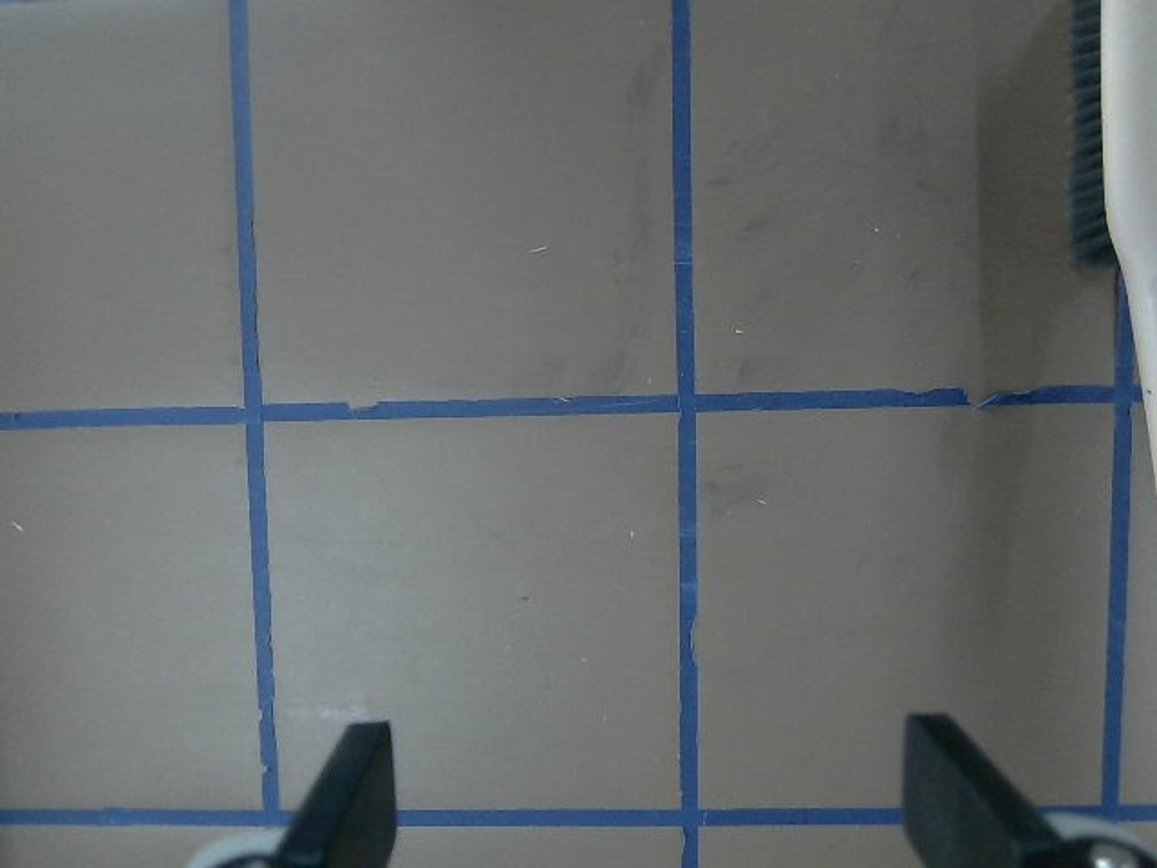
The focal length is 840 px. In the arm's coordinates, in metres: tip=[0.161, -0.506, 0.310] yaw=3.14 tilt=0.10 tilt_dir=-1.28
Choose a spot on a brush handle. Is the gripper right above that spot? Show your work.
Brush handle: at (1123, 207)
Spot straight below the gripper: (626, 536)
Error right in the image ≈ 0.239 m
Error up in the image ≈ 0.160 m
Image right, in the arm's axes = (cos(yaw), sin(yaw)) = (cos(3.14), sin(3.14)) = (-1.000, 0.002)
Image up, in the arm's axes = (-sin(yaw), cos(yaw)) = (-0.002, -1.000)
Move = error right × image right + error up × image up = 0.239 × (-1.000, 0.002) + 0.160 × (-0.002, -1.000) = (-0.239, -0.160) m
New position = tip + move = (0.161, -0.506) + (-0.239, -0.160) = (-0.078, -0.666) m
Length of the move = √((-0.239)² + (-0.160)²) = 0.288 m
Lined up (within 0.02 m)? 0.288 ≥ 0.02, so no
